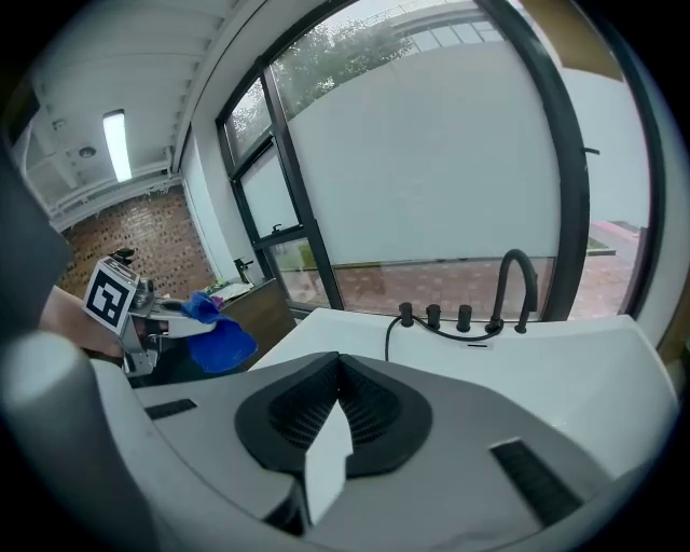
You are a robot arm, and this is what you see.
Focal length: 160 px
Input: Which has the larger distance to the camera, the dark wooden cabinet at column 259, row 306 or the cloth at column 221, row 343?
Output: The dark wooden cabinet
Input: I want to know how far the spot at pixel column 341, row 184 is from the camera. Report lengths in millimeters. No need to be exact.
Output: 980 millimeters
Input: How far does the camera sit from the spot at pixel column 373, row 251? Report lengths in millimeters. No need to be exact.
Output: 1077 millimeters
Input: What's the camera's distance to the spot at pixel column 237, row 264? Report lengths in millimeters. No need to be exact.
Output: 1111 millimeters
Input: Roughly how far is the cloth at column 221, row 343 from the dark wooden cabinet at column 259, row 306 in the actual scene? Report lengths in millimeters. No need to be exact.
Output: 742 millimeters
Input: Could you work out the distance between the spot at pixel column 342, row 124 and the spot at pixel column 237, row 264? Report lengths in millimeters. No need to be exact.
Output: 1201 millimeters
